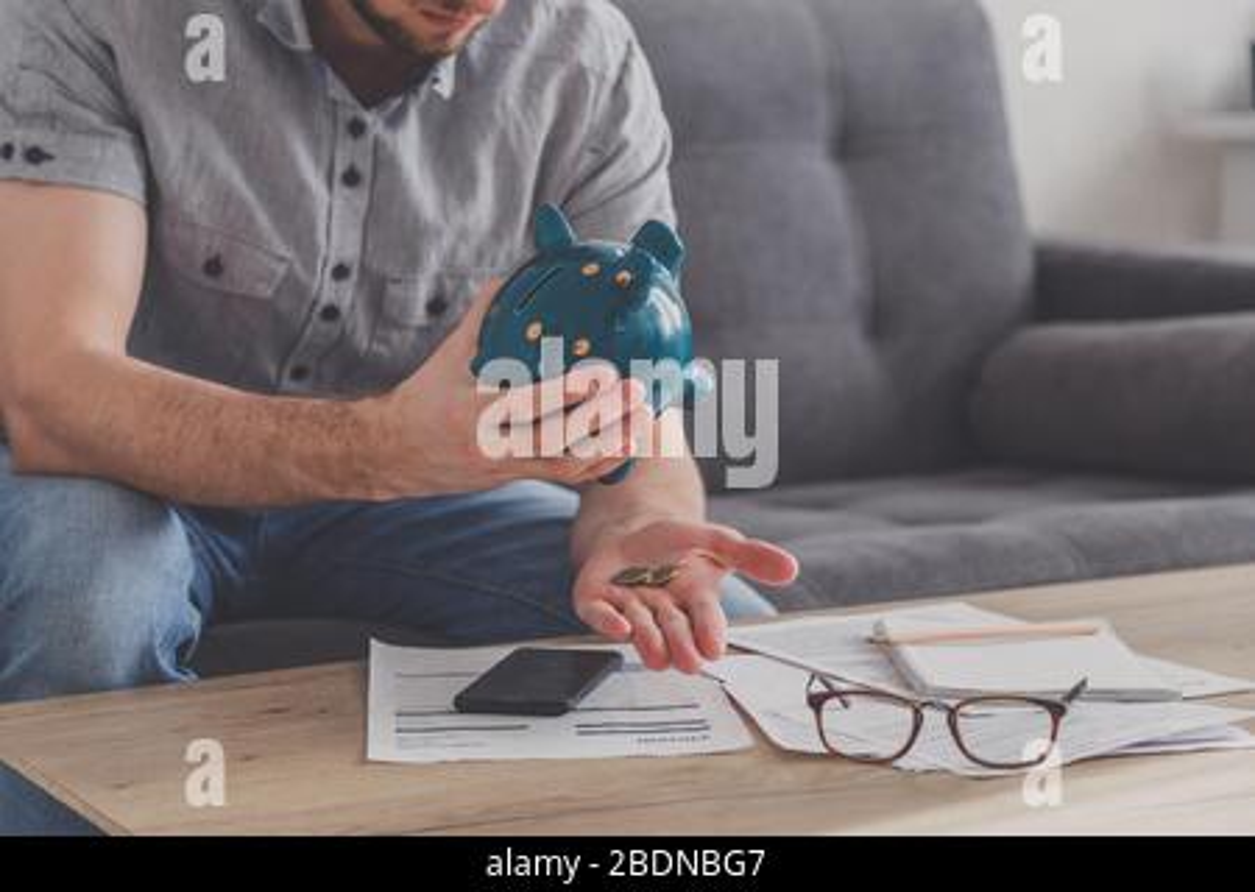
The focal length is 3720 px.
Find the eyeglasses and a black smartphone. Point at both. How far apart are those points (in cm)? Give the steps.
Eyeglasses: pixel (966, 723), depth ≈ 221.7 cm
Black smartphone: pixel (539, 681), depth ≈ 227.9 cm
Gap in the image plane ≈ 25.7 cm
Depth gap = 227.9 - 221.7 = 6.2 cm
Total distance = √(gap in the image plane² + depth gap²) = √(25.7² + 6.2²) = 26.4 cm
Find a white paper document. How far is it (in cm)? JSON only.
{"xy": [573, 734], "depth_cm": 220.7}
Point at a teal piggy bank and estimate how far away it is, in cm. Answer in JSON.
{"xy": [598, 310], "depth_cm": 224.2}
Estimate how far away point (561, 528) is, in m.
2.79
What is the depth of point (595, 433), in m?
2.29
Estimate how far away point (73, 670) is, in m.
2.48
